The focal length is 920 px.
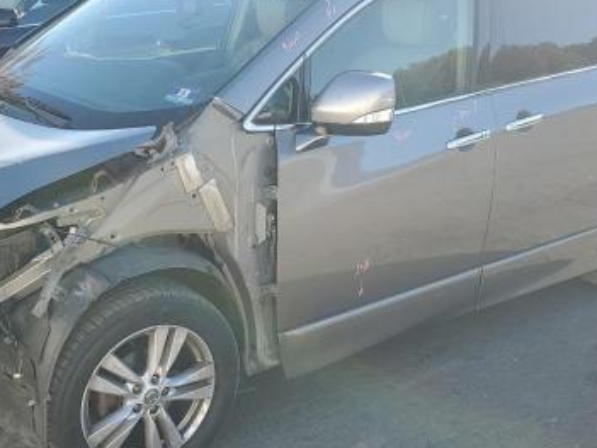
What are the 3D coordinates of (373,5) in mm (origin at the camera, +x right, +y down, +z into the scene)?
(302, -884, 3779)

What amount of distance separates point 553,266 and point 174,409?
2.29 m

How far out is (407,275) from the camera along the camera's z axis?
13.4 ft

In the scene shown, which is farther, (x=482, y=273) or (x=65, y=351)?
(x=482, y=273)

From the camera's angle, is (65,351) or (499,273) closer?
(65,351)

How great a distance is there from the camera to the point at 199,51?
377 cm

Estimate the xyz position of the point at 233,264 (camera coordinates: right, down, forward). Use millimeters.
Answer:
(-244, 154, 3463)

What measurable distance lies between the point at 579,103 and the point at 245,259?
6.85ft

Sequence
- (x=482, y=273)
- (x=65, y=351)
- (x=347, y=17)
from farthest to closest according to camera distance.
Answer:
1. (x=482, y=273)
2. (x=347, y=17)
3. (x=65, y=351)

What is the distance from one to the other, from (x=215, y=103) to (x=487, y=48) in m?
1.46

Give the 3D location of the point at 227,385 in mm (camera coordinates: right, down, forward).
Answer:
(-279, 629, 3569)

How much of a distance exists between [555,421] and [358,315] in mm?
998

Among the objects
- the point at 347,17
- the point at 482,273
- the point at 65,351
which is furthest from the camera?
the point at 482,273

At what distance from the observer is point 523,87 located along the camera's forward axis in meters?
4.38

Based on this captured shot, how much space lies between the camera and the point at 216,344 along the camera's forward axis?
3463mm

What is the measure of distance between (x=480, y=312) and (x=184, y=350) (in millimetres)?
2225

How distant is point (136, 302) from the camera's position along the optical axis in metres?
3.16

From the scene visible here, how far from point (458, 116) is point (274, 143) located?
1.01 meters

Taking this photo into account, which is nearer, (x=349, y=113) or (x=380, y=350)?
(x=349, y=113)

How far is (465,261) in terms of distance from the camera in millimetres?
4328

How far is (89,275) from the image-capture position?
3.09 meters

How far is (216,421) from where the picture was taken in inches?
141

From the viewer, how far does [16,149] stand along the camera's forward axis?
3186mm
